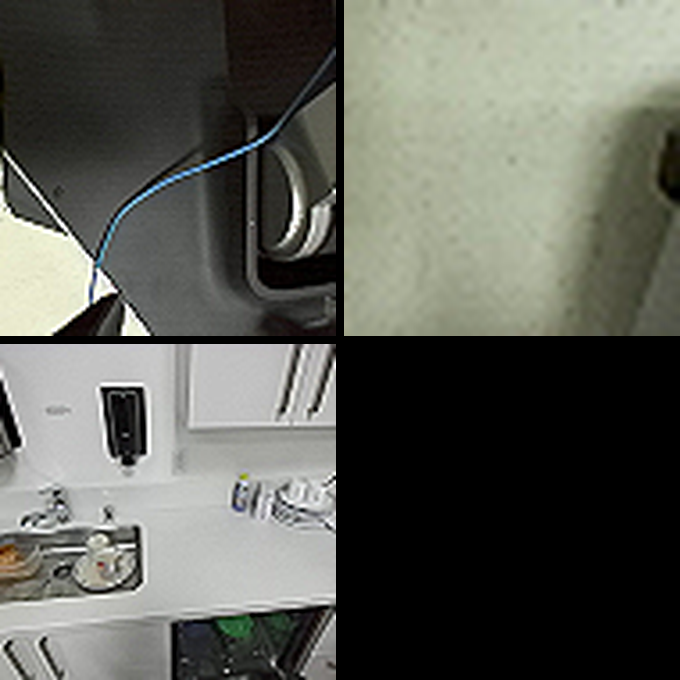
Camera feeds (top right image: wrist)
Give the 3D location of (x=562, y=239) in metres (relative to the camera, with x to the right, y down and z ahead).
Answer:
(0.056, 0.081, 0.734)

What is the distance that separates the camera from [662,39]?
644mm

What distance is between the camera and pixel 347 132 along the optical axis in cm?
75.8

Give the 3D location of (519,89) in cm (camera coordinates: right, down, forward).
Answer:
(0.7, -8.5, 69.3)

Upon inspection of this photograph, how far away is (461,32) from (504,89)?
0.076 meters

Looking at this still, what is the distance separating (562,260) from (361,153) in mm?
266

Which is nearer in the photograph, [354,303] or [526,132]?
[526,132]

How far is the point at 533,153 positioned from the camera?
0.711m

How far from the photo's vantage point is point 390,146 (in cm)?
75.0

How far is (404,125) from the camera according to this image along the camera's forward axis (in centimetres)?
73.7

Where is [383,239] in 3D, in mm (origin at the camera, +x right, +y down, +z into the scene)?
(-159, 88, 792)

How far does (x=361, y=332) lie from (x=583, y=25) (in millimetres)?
490

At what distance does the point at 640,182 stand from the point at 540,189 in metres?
0.109

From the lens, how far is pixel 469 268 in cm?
77.5

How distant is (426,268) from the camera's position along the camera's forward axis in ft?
2.590

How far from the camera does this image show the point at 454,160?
73.6cm

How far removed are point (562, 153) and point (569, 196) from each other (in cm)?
5.0

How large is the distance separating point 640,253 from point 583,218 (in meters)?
0.073

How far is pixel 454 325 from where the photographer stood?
80.6cm
